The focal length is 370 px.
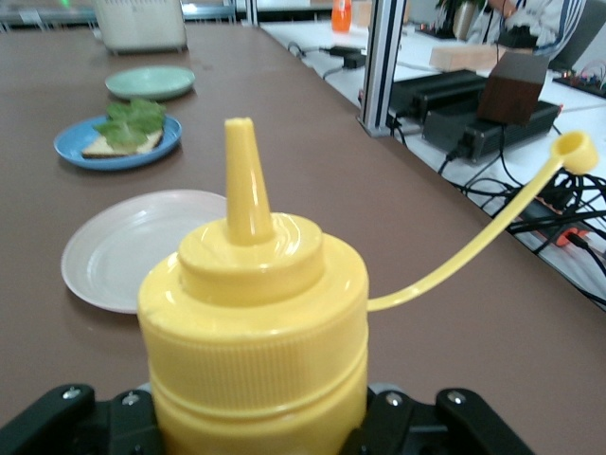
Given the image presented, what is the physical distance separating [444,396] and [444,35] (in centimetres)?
168.5

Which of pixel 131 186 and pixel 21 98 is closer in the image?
pixel 131 186

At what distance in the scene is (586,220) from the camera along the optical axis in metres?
0.45

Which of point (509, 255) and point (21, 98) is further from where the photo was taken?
point (21, 98)

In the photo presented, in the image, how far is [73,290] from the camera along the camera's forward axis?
33.7 cm

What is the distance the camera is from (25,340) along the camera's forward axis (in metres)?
0.32

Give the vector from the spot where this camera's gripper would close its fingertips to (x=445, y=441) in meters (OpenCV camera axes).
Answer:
(0.047, -0.005, -0.070)

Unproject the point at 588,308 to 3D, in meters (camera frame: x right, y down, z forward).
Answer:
(0.283, 0.080, 0.363)

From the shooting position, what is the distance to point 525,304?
36.6cm

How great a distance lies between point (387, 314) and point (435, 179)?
28.4 cm

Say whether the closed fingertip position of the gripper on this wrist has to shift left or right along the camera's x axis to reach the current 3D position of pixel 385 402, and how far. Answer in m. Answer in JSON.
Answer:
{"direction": "right", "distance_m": 0.035}

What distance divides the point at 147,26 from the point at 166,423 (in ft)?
4.26

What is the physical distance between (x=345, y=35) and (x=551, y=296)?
1351 mm

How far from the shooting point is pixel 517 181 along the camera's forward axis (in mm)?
537

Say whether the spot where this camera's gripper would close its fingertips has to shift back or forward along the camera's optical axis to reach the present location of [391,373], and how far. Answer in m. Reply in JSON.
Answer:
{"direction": "forward", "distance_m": 0.142}

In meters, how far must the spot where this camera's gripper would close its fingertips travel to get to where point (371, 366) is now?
0.17

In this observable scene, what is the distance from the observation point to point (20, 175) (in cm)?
54.9

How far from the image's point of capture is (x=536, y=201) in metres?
0.47

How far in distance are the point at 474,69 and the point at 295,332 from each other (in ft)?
4.05

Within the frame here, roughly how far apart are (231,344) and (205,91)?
894 millimetres

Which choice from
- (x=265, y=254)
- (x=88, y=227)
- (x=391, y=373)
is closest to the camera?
(x=265, y=254)

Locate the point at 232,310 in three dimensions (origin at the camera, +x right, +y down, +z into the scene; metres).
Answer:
(-0.015, 0.017, 0.078)

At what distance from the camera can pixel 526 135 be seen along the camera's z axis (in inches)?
25.43

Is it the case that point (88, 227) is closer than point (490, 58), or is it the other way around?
point (88, 227)

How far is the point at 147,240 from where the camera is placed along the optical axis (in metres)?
0.43

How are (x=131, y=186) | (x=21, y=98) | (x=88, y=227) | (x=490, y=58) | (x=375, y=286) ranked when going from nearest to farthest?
1. (x=375, y=286)
2. (x=88, y=227)
3. (x=131, y=186)
4. (x=21, y=98)
5. (x=490, y=58)

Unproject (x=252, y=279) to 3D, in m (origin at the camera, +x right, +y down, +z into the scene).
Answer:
(-0.011, 0.011, 0.077)
